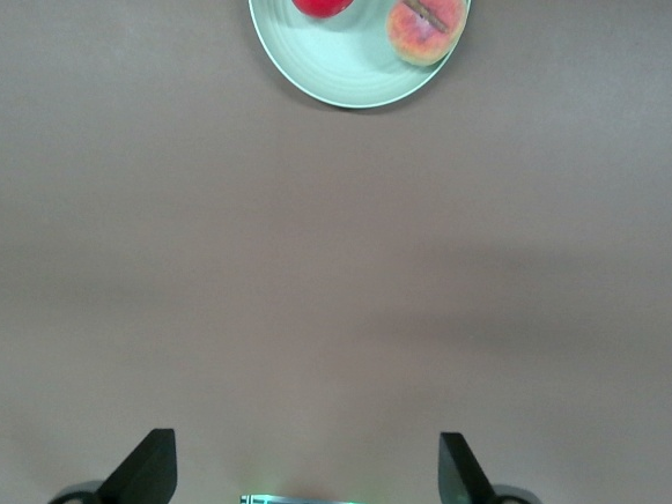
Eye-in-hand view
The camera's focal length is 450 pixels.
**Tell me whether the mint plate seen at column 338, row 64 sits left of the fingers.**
nope

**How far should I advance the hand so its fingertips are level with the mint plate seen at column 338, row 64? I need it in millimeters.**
Approx. 353 mm.

